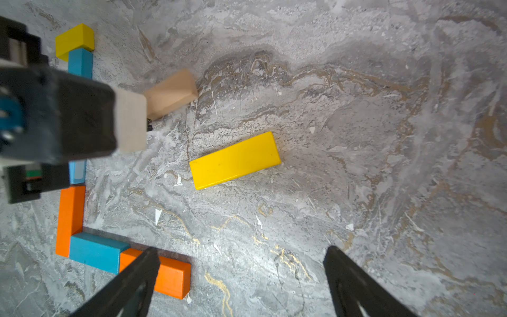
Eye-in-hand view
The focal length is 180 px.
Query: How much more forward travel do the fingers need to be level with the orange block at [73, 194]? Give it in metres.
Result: 0.131m
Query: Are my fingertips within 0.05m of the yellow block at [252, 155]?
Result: No
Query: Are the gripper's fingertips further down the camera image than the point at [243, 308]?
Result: No
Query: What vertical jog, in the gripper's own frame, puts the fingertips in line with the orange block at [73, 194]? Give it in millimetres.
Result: 64mm down
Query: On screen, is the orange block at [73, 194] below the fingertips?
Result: No
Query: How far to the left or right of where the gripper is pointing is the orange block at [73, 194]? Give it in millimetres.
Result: 236mm left
